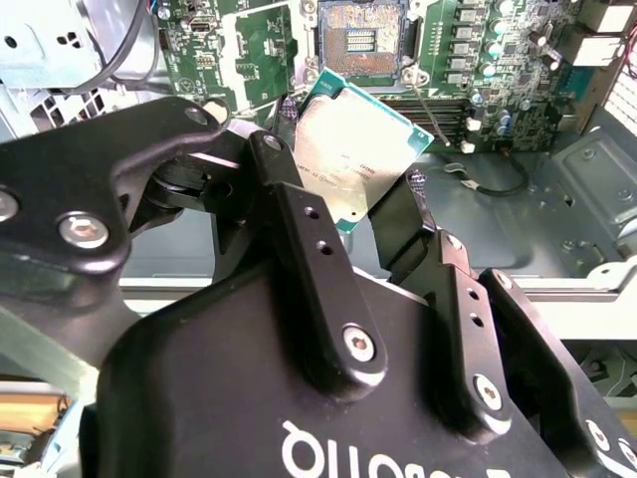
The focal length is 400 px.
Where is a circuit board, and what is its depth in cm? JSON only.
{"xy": [472, 55], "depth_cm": 27.8}
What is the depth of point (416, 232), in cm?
13.5
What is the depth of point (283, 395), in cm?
6.3
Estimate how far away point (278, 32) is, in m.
0.27
